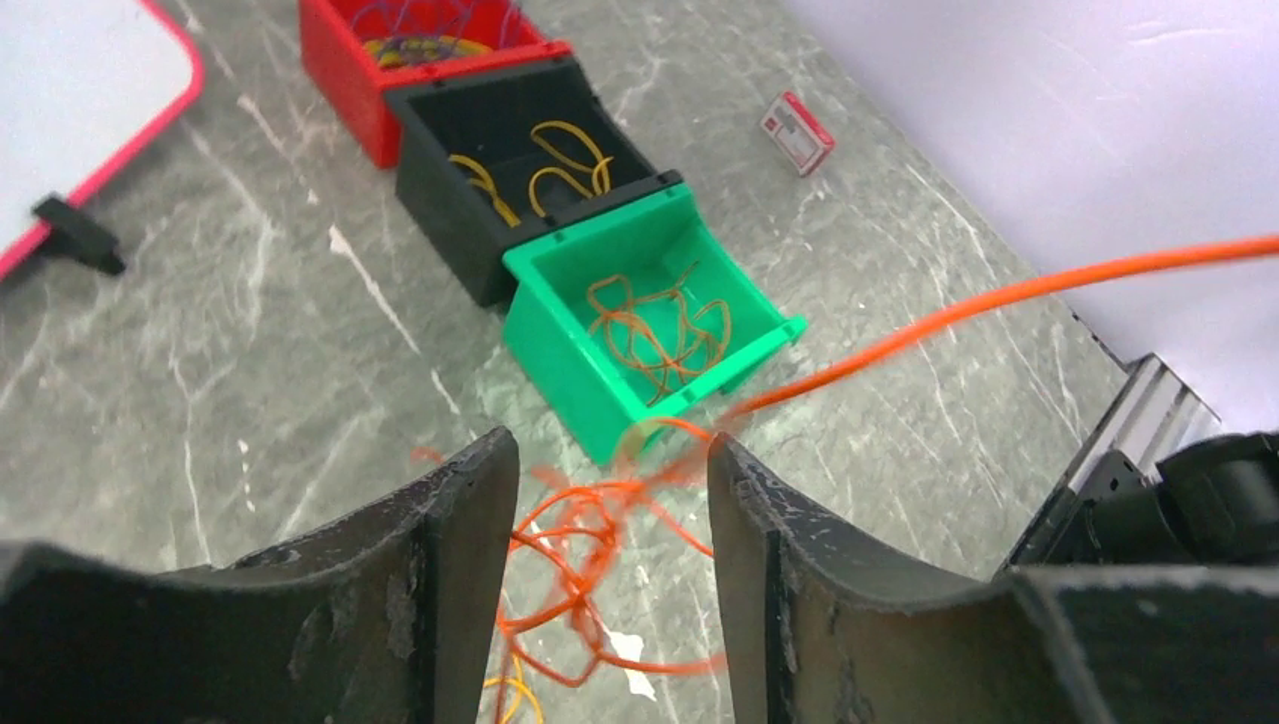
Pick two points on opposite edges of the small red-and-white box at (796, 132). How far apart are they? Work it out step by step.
Physical size: about 7.3 cm
Opposite edges: (771, 103), (821, 162)
Size in pixels = sqrt((821 - 771)^2 + (162 - 103)^2) = 77 px
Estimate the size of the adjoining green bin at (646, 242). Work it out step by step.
Physical size: about 12.0 cm
Opposite edges: (573, 225), (704, 398)
Size in pixels = sqrt((704 - 573)^2 + (398 - 225)^2) = 217 px
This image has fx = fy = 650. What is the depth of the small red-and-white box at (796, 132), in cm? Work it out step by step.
Distance = focal length * physical size / size in pixels = 650 * 7.3 / 77 = 61.6 cm
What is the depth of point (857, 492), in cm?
44.8
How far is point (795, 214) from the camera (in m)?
0.573
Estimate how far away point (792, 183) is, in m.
0.594
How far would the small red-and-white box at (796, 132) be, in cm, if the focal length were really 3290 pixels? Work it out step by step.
Distance = focal length * physical size / size in pixels = 3290 * 7.3 / 77 = 311.9 cm
